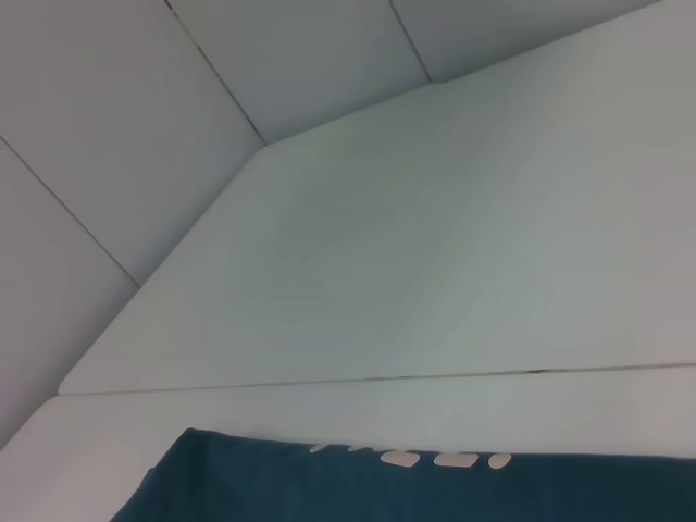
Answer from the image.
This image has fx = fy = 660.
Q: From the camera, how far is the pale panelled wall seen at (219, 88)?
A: About 1.180 metres.
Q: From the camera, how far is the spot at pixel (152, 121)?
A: About 1.085 metres.
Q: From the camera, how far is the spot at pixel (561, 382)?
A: About 0.431 metres.
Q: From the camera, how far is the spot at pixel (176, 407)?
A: About 0.685 metres.
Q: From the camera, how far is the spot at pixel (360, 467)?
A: About 0.472 metres.
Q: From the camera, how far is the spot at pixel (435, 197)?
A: About 0.721 metres.
